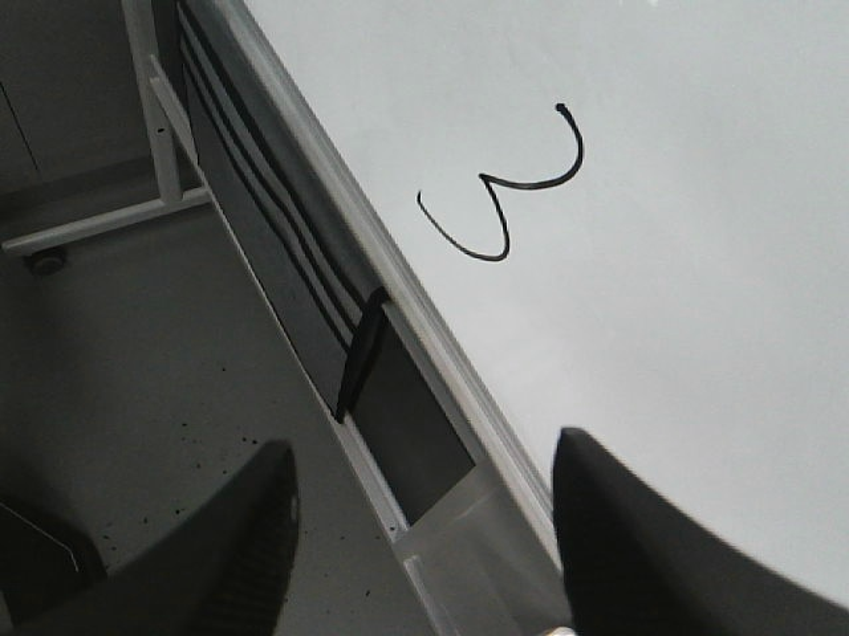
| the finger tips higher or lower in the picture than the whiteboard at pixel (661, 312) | lower |
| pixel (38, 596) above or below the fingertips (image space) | below |
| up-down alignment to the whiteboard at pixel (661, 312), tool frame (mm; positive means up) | -29 |
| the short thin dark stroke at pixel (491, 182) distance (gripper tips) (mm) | 227 |
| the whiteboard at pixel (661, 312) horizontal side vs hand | right |
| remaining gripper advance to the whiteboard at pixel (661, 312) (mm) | 156 |
